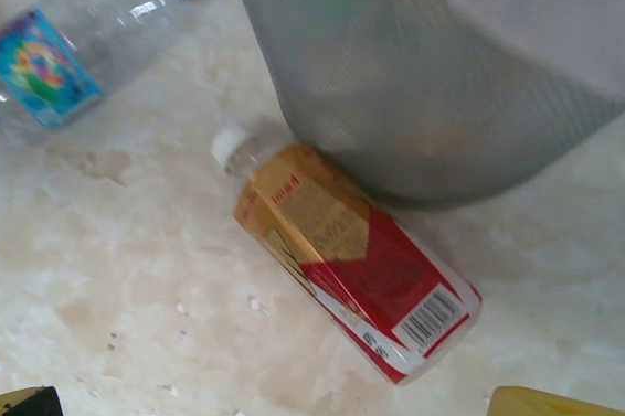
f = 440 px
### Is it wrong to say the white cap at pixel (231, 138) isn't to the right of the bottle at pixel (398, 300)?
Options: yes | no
no

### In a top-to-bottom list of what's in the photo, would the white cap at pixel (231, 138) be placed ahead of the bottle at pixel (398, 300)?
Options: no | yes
yes

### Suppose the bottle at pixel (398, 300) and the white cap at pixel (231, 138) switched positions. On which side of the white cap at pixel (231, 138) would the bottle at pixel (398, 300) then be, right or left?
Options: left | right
left

